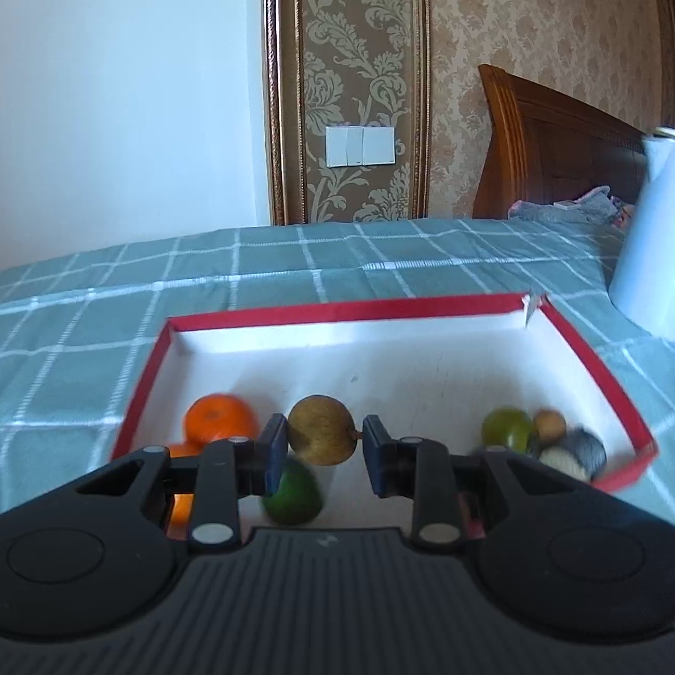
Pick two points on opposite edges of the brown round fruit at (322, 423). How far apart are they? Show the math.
Real size ~ 2.7 cm
Edge pixels: (322, 395), (322, 465)
Size in pixels = 465 - 395 = 70 px
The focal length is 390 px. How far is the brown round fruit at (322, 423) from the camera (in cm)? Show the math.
Depth = focal length * real size / size in pixels = 390 * 2.7 / 70 = 15.0 cm
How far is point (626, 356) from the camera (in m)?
0.291
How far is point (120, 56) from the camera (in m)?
0.543
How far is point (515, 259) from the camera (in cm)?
48.1
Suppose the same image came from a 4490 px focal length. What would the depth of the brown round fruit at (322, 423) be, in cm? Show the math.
Depth = focal length * real size / size in pixels = 4490 * 2.7 / 70 = 173.2 cm
